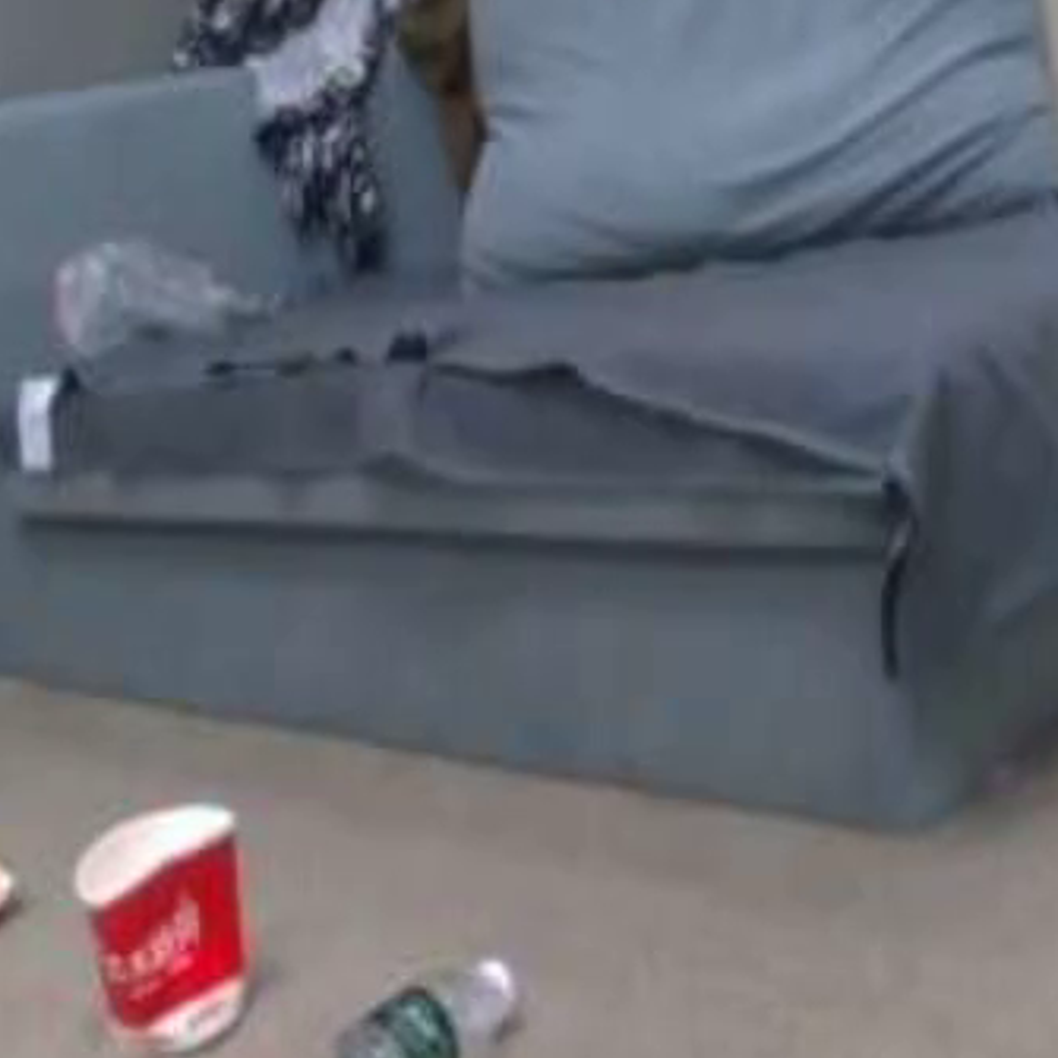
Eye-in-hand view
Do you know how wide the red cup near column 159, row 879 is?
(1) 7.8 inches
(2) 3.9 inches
2
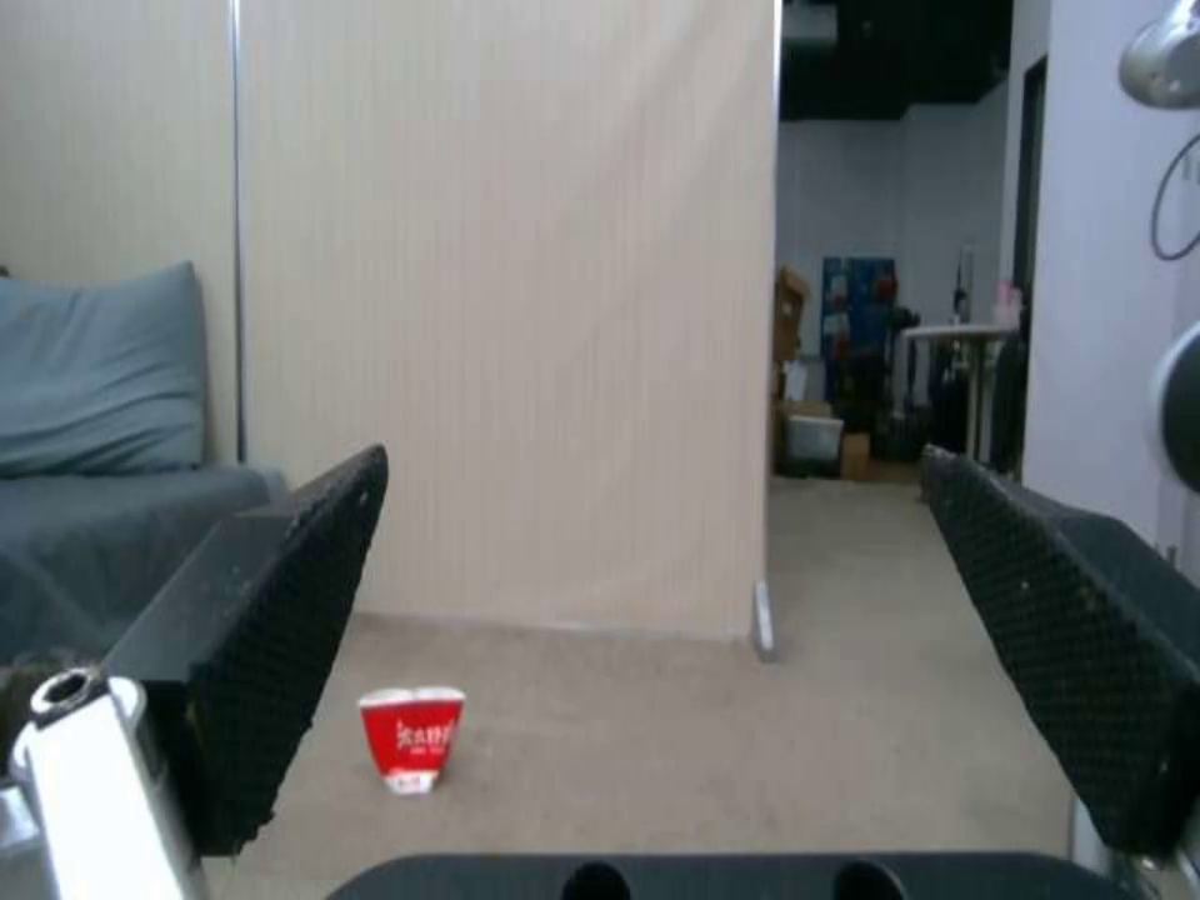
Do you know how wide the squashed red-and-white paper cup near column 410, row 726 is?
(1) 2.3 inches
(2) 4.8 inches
2
